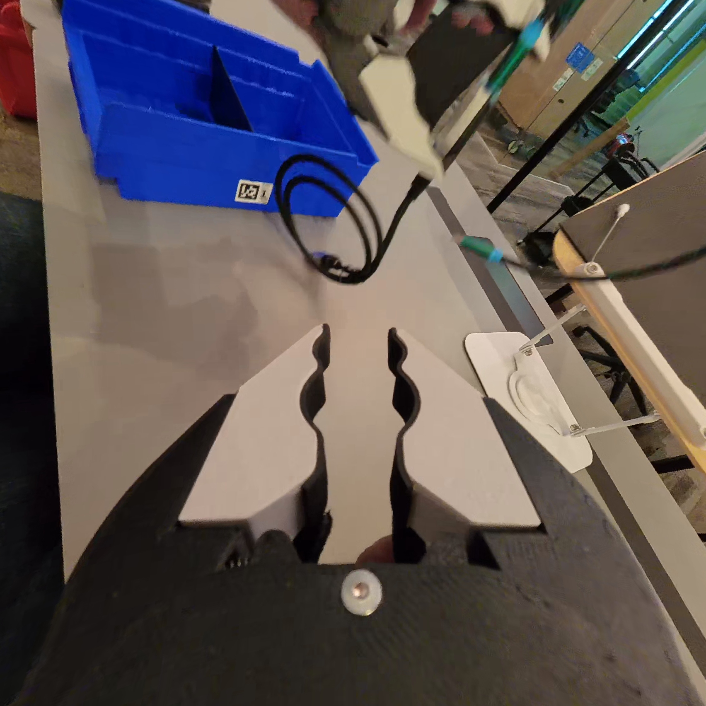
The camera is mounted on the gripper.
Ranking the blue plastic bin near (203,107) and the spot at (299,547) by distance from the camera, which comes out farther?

the blue plastic bin near (203,107)

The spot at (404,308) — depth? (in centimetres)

47.1cm

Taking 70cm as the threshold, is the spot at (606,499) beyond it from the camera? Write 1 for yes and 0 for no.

0

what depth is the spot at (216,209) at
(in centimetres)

40.7cm

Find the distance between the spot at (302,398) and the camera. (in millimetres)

94mm

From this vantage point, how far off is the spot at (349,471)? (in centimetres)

31.6cm

